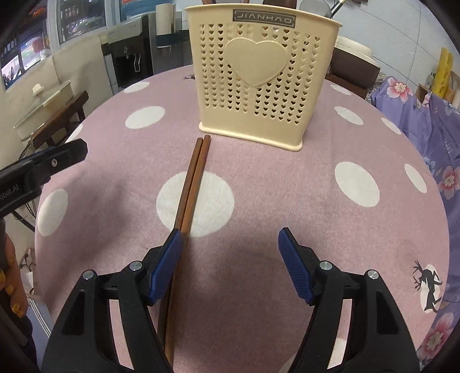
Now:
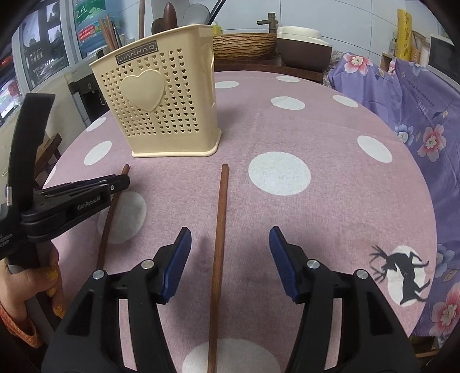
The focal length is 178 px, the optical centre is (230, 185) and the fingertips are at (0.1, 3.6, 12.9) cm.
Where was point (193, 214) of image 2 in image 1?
[293, 212]
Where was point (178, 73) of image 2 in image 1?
[306, 59]
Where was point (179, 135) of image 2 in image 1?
[273, 121]
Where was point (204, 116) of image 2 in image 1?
[309, 111]
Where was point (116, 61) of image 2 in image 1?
[232, 15]
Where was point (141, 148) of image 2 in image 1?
[217, 124]
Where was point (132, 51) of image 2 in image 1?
[260, 13]
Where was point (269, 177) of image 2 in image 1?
[351, 186]
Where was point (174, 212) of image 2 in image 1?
[271, 207]
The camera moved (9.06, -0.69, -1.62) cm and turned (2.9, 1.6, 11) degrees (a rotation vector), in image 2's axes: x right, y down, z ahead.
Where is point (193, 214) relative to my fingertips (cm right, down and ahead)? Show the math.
Match in image 1: (293, 212)
Lens distortion: small
Corrected for the turn = (293, 212) rotated by (-2.9, -1.6, -11) degrees = (293, 209)
Shift in x = 293 - 193 = 100 px
Pixels from centre = 293 - 230 = 63 px
Depth = (focal length * move right - pixels from centre * move ahead) / shift = (178 * 9.06 - 63 * (-1.62)) / 100 = (1612.68 - (-102.06)) / 100 = 1714.74 / 100 = 17.1 cm
Right of the camera ~ -3.7 cm
Down from the camera ~ 2.9 cm
From the fingertips = (right, down, depth) - fingertips = (-3.7, 2.9, 17.1) - (0.1, 3.6, 12.9) = (-3.8, -0.7, 4.2) cm
Would closing now pinch that exact spot? no
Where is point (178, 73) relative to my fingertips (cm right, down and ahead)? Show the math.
Match in image 1: (306, 59)
Lens distortion: too large to triangulate
Estimated depth ~ 13.7 cm
Right of the camera ~ -4.9 cm
Down from the camera ~ -10.6 cm
From the fingertips = (right, down, depth) - fingertips = (-4.9, -10.6, 13.7) - (0.1, 3.6, 12.9) = (-5.0, -14.2, 0.8) cm
Would closing now pinch that exact spot? no
